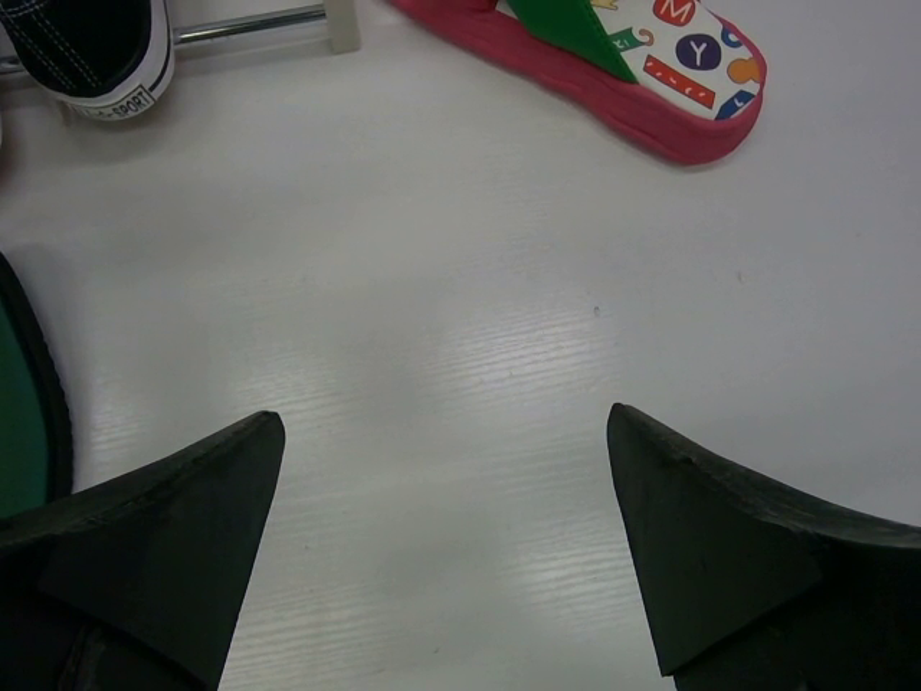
### Would you be wrong to say the chrome rod @ 241,29 is in neither the centre nor the left of the picture?
yes

### Which side of the frame, left or right, is free of the red flip-flop @ 664,71?
left

### Which direction, left or right as seen by the camera, moves the chrome rod @ 241,29 horizontally farther from the red flip-flop @ 664,71?
left

